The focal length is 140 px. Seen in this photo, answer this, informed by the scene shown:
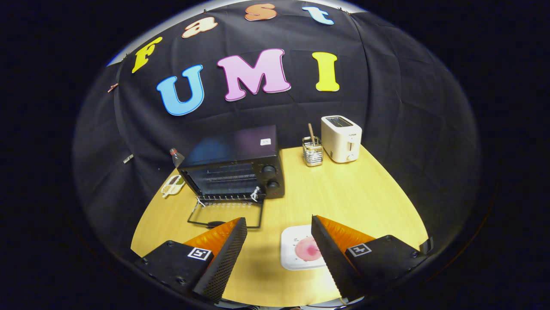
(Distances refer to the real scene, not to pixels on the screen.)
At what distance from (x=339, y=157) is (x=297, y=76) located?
1.764 feet

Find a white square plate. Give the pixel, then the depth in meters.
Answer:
(296, 247), 0.285 meters

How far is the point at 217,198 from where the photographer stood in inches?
17.36

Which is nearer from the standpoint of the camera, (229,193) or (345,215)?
(345,215)

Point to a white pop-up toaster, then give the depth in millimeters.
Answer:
[341,138], 488 millimeters

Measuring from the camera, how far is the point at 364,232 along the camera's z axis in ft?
0.89

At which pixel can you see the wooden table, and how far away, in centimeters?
[343, 194], 40.9 centimeters

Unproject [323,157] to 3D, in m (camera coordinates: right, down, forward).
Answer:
(0.204, -0.015, 0.613)

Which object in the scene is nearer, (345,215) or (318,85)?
(345,215)

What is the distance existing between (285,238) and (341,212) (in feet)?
0.59

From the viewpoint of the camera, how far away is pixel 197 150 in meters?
0.47

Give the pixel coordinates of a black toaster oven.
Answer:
[233, 165]

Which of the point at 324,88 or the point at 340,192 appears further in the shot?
the point at 324,88

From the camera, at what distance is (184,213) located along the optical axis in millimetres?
437

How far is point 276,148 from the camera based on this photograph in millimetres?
387

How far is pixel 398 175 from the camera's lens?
789mm

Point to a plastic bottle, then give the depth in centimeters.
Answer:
(176, 157), 48.4 centimeters

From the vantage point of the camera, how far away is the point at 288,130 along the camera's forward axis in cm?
81.7

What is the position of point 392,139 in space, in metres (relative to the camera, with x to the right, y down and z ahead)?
(0.828, -0.175, 0.764)

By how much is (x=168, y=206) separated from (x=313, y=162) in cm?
70.6

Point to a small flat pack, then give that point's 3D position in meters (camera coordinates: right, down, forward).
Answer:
[173, 184], at (-0.574, 0.151, 0.601)

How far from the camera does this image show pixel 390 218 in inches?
10.85

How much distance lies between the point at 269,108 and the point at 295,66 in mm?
318
